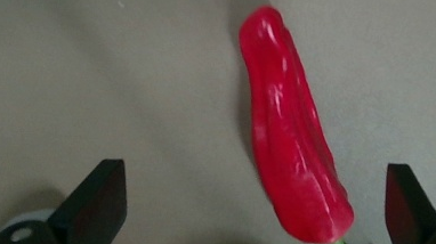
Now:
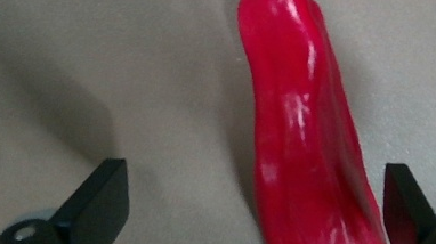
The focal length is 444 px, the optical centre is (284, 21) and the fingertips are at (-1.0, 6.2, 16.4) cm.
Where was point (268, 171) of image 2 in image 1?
[259, 130]
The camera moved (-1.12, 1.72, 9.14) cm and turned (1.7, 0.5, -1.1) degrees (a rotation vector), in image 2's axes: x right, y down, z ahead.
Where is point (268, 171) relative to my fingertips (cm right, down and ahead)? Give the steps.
In image 1: (259, 130)
Lens distortion: small
Without the rotation = (259, 130) rotated by (-1.7, -0.5, 1.1) degrees = (253, 144)
Shift in y = 144 - 171 = -27 px
Pixels from centre = 144 - 21 = 123 px
Depth = (focal length * move down - pixels from centre * move ahead) / shift = (444 * 1.72 - 123 * 9.14) / (-27) = (763.68 - 1124.22) / (-27) = -360.54 / (-27) = 13.4 cm
Right of the camera = (x - centre x) * depth / focal length = (268 - 284) * 13.4 / 444 = -0.5 cm
Down from the camera = (y - centre y) * depth / focal length = (171 - 21) * 13.4 / 444 = 4.5 cm
Offset = (right, down, depth) - fingertips = (-0.5, 4.5, 13.4) - (-1.0, 6.2, 16.4) = (0.5, -1.7, -3.0) cm
Is that point where the fingertips would close? no
